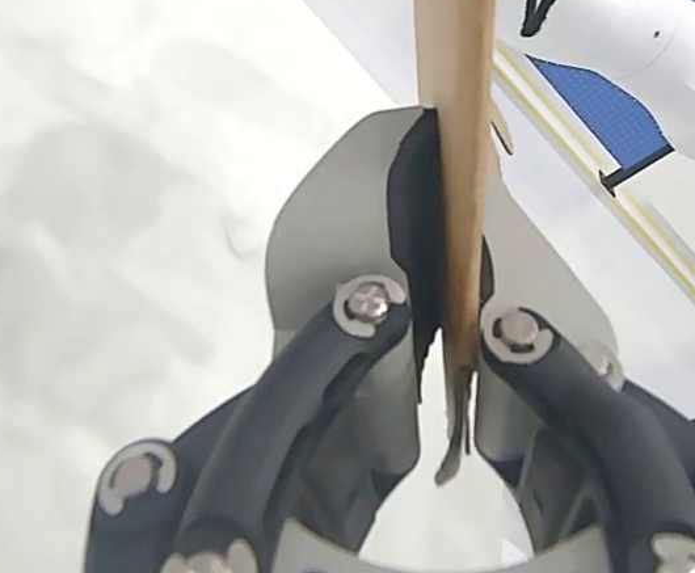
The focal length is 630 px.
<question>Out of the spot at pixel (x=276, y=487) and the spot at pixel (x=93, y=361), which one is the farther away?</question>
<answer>The spot at pixel (x=93, y=361)</answer>
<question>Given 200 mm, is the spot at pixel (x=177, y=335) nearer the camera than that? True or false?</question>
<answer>False</answer>
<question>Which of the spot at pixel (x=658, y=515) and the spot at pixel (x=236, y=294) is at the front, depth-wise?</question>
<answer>The spot at pixel (x=658, y=515)</answer>
